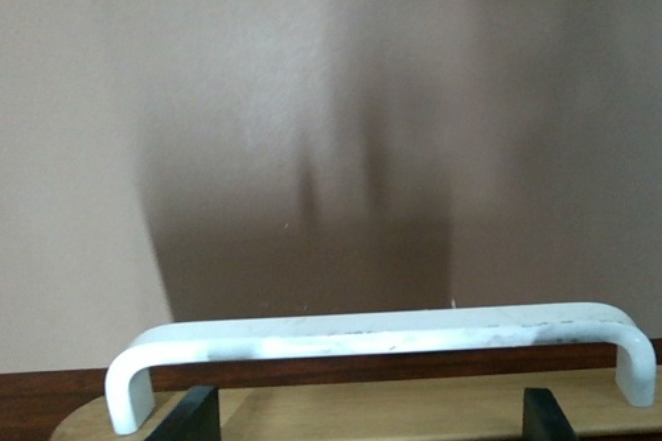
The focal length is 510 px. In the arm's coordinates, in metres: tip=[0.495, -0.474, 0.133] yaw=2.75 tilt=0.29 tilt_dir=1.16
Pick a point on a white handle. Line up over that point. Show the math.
White handle: pixel (379, 342)
Going straight down, the gripper lands at: (371, 401)
Gap right in the image ~ 0.003 m
Gap up in the image ~ 0.024 m
Image right, in the arm's axes = (cos(yaw), sin(yaw)) = (cos(2.75), sin(2.75)) = (-0.924, 0.382)
Image up, in the arm's axes = (-sin(yaw), cos(yaw)) = (-0.382, -0.924)
Move = gap right * image right + gap up * image up = 0.003 * (-0.924, 0.382) + 0.024 * (-0.382, -0.924) = (-0.012, -0.021) m
Goal = tip + move = (0.495, -0.474) + (-0.012, -0.021) = (0.483, -0.495) m
Distance to move = sqrt((-0.012)**2 + (-0.021)**2) = 0.024 m
Lined up before moving (within 0.02 m)? 0.024 >= 0.02, so no
